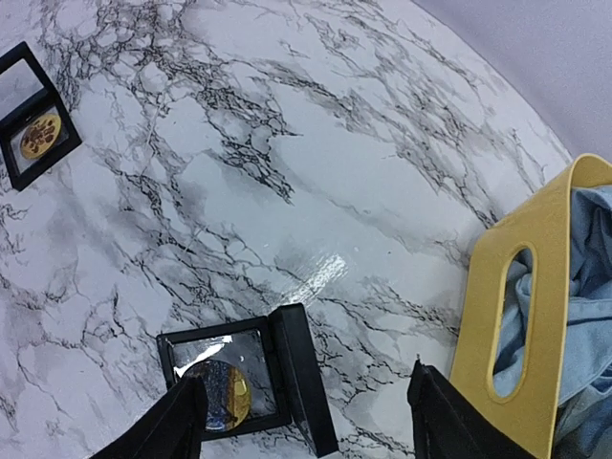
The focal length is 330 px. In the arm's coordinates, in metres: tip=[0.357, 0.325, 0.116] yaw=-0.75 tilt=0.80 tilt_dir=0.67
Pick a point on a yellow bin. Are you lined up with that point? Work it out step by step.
Yellow bin: at (536, 227)
Where the gripper would land if it went straight down: (286, 378)
Gap right in the image ≈ 0.131 m
Gap up in the image ≈ 0.066 m
Image right, in the arm's axes = (cos(yaw), sin(yaw)) = (cos(-0.75), sin(-0.75)) = (0.732, -0.682)
Image up, in the arm's axes = (-sin(yaw), cos(yaw)) = (0.682, 0.732)
Move = gap right * image right + gap up * image up = 0.131 * (0.732, -0.682) + 0.066 * (0.682, 0.732) = (0.141, -0.041) m
Target = tip + move = (0.357, 0.325) + (0.141, -0.041) = (0.498, 0.284) m
Length of the move = sqrt(0.141^2 + (-0.041)^2) = 0.147 m
Lined up (within 0.02 m)? 0.147 >= 0.02, so no
